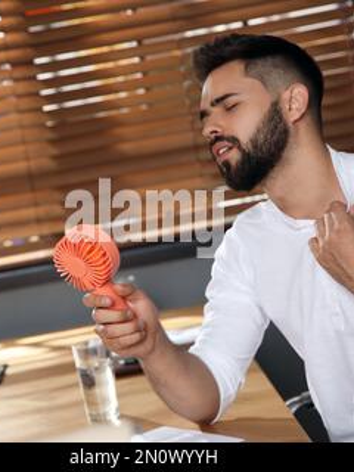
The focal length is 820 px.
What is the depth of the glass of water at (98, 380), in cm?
151.5
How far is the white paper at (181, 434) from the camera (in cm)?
130.5
